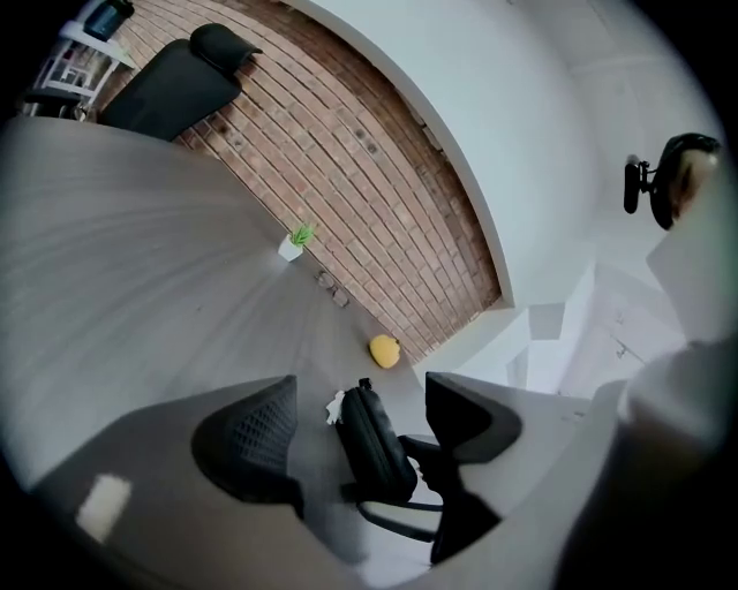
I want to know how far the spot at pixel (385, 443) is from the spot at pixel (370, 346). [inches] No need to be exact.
13 in
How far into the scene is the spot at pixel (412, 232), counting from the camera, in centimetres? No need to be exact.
70 cm
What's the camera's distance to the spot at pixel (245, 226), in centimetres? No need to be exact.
35 cm
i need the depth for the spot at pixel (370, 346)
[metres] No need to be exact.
0.49 m
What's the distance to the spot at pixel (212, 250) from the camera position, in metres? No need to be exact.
0.21 m
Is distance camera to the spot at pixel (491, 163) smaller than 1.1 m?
Yes
